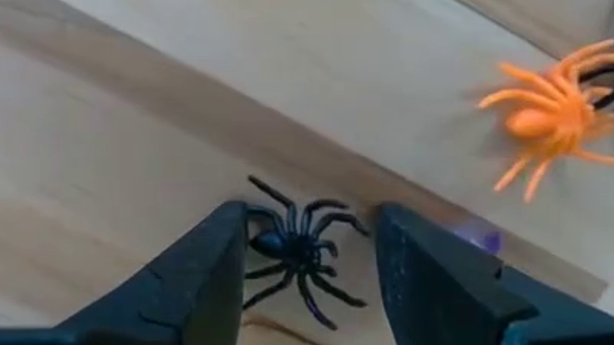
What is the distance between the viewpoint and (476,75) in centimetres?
10.5

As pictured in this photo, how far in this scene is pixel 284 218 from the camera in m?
0.112

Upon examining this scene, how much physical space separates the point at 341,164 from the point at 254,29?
34 millimetres

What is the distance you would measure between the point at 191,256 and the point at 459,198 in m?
0.064

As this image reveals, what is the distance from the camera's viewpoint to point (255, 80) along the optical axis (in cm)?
10.1

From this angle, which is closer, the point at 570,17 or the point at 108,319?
the point at 108,319

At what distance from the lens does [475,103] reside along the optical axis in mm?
107

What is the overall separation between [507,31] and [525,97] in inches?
0.56

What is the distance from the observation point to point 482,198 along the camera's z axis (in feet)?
0.377

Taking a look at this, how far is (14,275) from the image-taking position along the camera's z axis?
112mm

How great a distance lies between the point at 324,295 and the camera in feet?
0.395

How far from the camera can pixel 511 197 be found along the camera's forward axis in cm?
11.5

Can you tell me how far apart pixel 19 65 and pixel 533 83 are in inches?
4.16

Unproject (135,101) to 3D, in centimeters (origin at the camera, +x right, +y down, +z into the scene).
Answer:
(-3.6, -1.5, 10.1)

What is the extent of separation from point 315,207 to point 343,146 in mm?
15

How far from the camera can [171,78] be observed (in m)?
0.099

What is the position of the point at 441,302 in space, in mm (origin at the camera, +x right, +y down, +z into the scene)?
(20, 19, 77)

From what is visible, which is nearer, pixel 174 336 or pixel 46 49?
pixel 174 336

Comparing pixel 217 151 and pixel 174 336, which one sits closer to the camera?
pixel 174 336

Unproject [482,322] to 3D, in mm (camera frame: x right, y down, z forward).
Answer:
(22, 19, 66)

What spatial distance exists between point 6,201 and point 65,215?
0.043 ft
